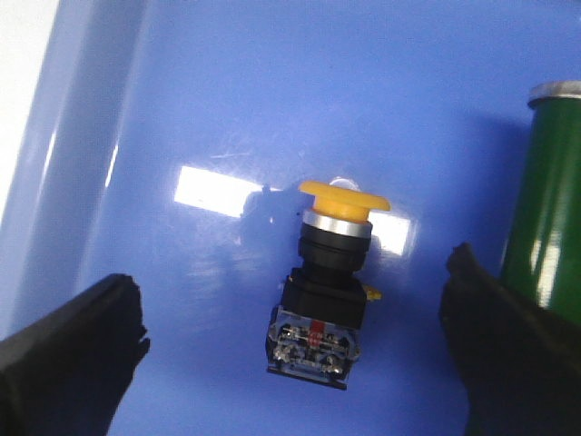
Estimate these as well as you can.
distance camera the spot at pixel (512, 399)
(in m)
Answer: About 0.078 meters.
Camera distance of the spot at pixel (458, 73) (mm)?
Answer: It's 205 millimeters away.
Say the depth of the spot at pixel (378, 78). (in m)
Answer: I'd say 0.206 meters.
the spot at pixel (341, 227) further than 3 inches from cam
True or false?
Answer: true
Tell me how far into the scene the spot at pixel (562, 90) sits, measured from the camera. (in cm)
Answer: 14.1 centimeters.
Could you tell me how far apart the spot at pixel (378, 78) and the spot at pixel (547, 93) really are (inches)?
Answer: It's about 3.0 inches.
